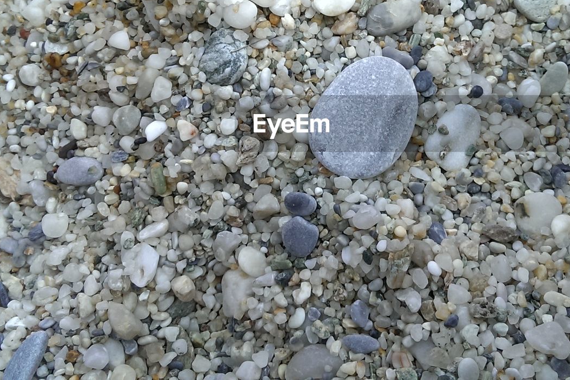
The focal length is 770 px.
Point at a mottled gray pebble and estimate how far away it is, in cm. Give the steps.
Position in the image: (224, 58)
Endpoints: (222, 85), (225, 28)
Size in pixels = √((225 - 222)² + (85 - 28)²) = 57 px
True size ≈ 1.9 cm
Distance = focal length · true size / size in pixels = 770 · 1.9 / 57 = 25.7 cm
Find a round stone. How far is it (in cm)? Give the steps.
Position in the image: (365, 118)
Endpoints: (337, 174), (394, 60)
Size in pixels = √((394 - 337)² + (174 - 60)²) = 127 px
True size ≈ 4.2 cm
Distance = focal length · true size / size in pixels = 770 · 4.2 / 127 = 25.5 cm
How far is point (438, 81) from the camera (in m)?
0.260
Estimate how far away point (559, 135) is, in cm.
26.2
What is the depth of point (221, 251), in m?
0.246
